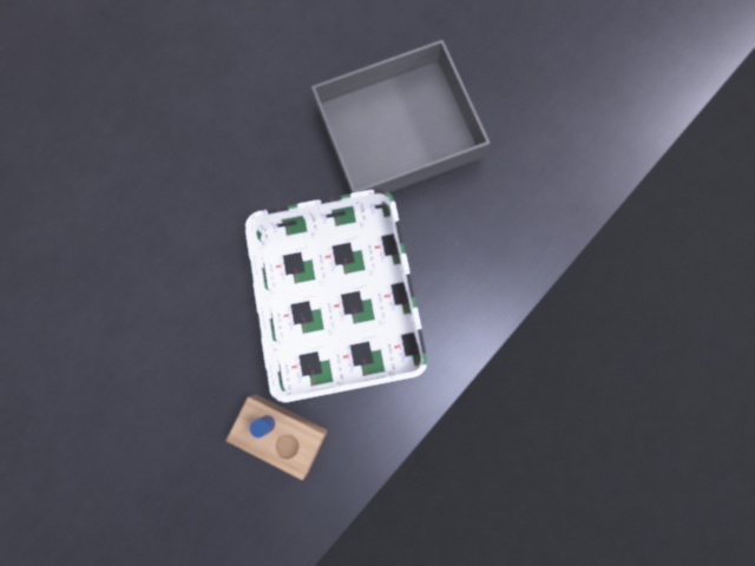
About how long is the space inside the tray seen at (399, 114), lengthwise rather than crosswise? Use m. ~0.137 metres
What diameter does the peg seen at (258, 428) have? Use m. ~0.015 metres
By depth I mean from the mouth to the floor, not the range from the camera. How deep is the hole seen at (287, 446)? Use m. ~0.009 metres
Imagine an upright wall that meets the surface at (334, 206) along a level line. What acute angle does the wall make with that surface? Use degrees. ~1 deg
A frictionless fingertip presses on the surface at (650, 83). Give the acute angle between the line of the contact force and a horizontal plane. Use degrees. ~90 deg
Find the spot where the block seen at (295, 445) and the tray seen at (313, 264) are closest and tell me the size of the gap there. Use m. ~0.012 metres
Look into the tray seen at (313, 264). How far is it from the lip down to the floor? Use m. ~0.040 metres
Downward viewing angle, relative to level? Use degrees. ~80 deg
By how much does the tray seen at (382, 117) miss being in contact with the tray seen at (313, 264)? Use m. ~0.004 metres
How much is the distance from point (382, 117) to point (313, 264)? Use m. ~0.174 metres
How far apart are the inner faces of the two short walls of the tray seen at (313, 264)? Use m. ~0.167 metres
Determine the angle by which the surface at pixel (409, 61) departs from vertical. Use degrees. ~0 deg
